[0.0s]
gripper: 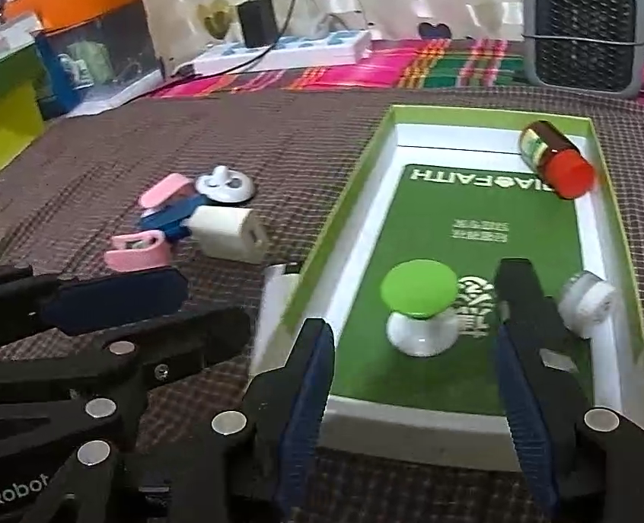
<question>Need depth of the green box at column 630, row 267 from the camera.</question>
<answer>around 16.7 cm</answer>
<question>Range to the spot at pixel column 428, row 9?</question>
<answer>around 53.8 cm</answer>
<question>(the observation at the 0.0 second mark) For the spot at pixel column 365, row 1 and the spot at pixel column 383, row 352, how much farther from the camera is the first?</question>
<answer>around 35.6 cm</answer>
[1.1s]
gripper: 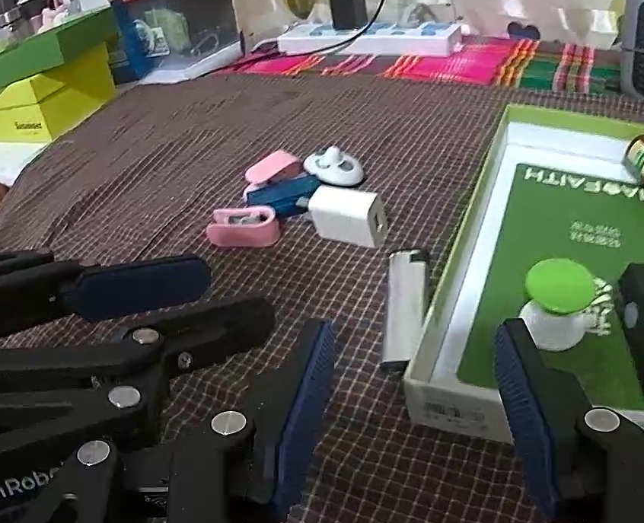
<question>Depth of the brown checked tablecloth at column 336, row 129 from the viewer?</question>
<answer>around 40.2 cm</answer>
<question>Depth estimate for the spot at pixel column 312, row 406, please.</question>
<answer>around 9.2 cm</answer>
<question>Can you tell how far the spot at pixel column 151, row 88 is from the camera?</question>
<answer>around 60.5 cm</answer>
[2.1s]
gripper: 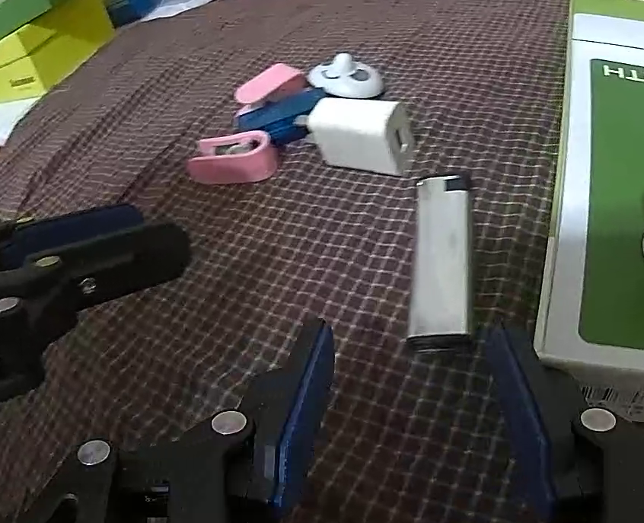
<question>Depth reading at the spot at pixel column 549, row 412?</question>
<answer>around 7.7 cm</answer>
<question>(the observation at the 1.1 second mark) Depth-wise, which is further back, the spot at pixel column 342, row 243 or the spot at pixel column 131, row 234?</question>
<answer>the spot at pixel column 131, row 234</answer>
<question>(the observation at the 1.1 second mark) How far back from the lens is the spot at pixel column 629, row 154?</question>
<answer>around 26.4 cm</answer>
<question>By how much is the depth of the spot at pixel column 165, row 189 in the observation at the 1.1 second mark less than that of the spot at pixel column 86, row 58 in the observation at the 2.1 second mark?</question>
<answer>13.8 cm</answer>
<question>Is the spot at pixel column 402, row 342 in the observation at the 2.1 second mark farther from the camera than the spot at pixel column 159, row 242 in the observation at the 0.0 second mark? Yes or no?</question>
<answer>no</answer>
